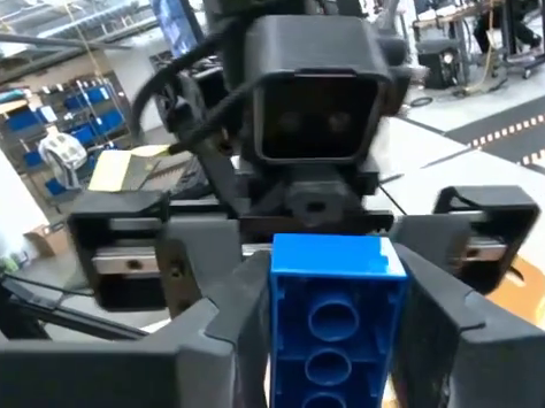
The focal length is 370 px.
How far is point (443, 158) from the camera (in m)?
3.033
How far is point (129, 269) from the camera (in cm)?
14.2
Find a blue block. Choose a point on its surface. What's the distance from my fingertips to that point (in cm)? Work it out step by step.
Where the fingertips would meet: pixel (318, 267), depth: about 10.9 cm
Blue block: pixel (338, 274), depth: about 8.4 cm
Forward = object depth - fingertip depth = 8.4 - 10.9 = -2.5 cm
Right of the fingertips: about 0.2 cm
Down from the fingertips: about -0.3 cm
Distance = sqrt(forward^2 + right^2 + down^2) = sqrt((-2.5)^2 + 0.2^2 + (-0.3)^2) = 2.5 cm
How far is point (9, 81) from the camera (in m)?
4.420
